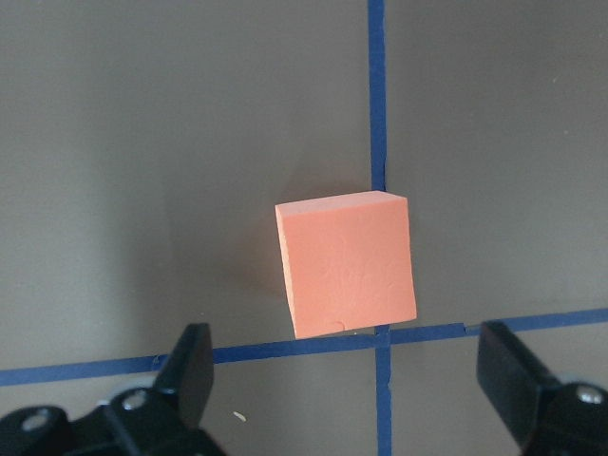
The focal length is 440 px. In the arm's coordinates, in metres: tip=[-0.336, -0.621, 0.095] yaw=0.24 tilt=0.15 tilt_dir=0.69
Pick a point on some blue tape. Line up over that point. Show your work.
Blue tape: pixel (377, 95)
Where the gripper would land: (322, 290)
Offset right in the image ≈ 0.041 m
Offset up in the image ≈ 0.100 m
Image right, in the arm's axes = (cos(yaw), sin(yaw)) = (cos(0.24), sin(0.24)) = (0.971, 0.238)
Image up, in the arm's axes = (-sin(yaw), cos(yaw)) = (-0.238, 0.971)
Move = offset right · image right + offset up · image up = 0.041 · (0.971, 0.238) + 0.100 · (-0.238, 0.971) = (0.016, 0.107) m
Goal = tip + move = (-0.336, -0.621) + (0.016, 0.107) = (-0.320, -0.514) m
Length of the move = √(0.016² + 0.107²) = 0.108 m
Lined up before moving (within 0.02 m)? 0.108 ≥ 0.02, so no
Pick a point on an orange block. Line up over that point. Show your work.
Orange block: pixel (347, 265)
Where the gripper would land: (322, 290)
Offset right in the image ≈ 0.012 m
Offset up in the image ≈ 0.011 m
Image right, in the arm's axes = (cos(yaw), sin(yaw)) = (cos(0.24), sin(0.24)) = (0.971, 0.238)
Image up, in the arm's axes = (-sin(yaw), cos(yaw)) = (-0.238, 0.971)
Move = offset right · image right + offset up · image up = 0.012 · (0.971, 0.238) + 0.011 · (-0.238, 0.971) = (0.009, 0.014) m
Goal = tip + move = (-0.336, -0.621) + (0.009, 0.014) = (-0.327, -0.607) m
Length of the move = √(0.009² + 0.014²) = 0.017 m
Lined up before moving (within 0.02 m)? 0.017 < 0.02, so yes
